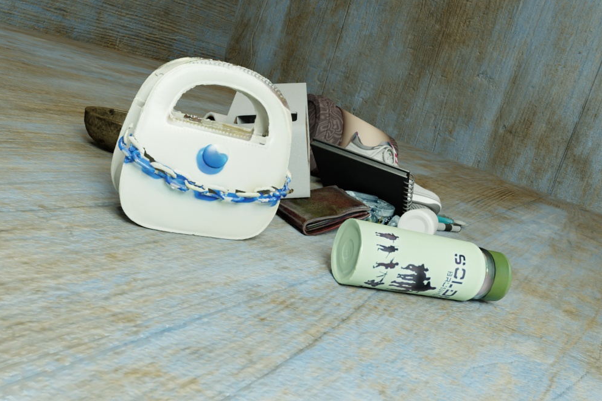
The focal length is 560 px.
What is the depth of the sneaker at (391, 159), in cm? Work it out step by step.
Opposite edges: (353, 133), (441, 206)
Physical size parallel to the image plane ≈ 22.0 cm
Size in the image = √((441 − 353)² + (206 − 133)²) = 114 px
Distance from the camera = focal length × physical size ÷ size in the image = 560 × 22.0 ÷ 114 = 108.1 cm
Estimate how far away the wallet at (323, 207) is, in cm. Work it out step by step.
Opposite edges: (277, 213), (369, 208)
Physical size parallel to the image plane ≈ 13.8 cm
Size in the image = √((369 − 277)² + (213 − 208)²) = 92 px
Distance from the camera = focal length × physical size ÷ size in the image = 560 × 13.8 ÷ 92 = 84.0 cm
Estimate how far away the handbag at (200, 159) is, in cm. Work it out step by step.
Opposite edges: (200, 58), (200, 236)
Physical size parallel to the image plane ≈ 20.2 cm
Size in the image = 236 − 58 = 178 px
Distance from the camera = focal length × physical size ÷ size in the image = 560 × 20.2 ÷ 178 = 63.6 cm
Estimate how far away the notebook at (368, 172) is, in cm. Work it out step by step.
Opposite edges: (312, 154), (413, 195)
Physical size parallel to the image plane ≈ 18.5 cm
Size in the image = √((413 − 312)² + (195 − 154)²) = 109 px
Distance from the camera = focal length × physical size ÷ size in the image = 560 × 18.5 ÷ 109 = 95.0 cm
